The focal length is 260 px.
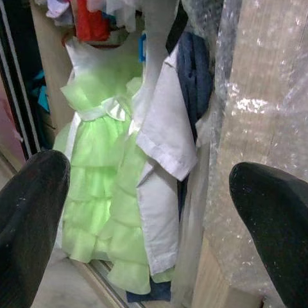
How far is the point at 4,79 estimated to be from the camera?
2.733 feet

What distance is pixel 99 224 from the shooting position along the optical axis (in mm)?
721

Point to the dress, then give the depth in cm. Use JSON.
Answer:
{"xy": [102, 167], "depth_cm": 69.7}

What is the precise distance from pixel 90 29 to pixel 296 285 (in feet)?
1.818

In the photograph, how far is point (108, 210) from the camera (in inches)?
28.77

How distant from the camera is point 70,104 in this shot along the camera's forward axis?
2.230 ft

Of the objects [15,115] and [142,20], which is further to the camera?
[15,115]

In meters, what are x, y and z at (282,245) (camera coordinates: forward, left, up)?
(0.075, -0.035, -0.025)

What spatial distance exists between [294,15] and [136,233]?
0.501 metres

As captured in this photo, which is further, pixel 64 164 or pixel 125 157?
pixel 125 157

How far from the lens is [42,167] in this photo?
8.0 cm

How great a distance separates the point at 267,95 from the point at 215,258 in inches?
8.32

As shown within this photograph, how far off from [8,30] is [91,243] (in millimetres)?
694

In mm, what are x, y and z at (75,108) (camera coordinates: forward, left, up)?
(686, 211, 123)

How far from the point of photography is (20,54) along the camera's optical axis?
0.844 meters

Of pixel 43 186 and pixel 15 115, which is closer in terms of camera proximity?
pixel 43 186

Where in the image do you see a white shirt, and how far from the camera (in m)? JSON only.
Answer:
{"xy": [169, 135], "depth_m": 0.444}

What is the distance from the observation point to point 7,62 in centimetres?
80.6

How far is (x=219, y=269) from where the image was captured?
1.070 ft
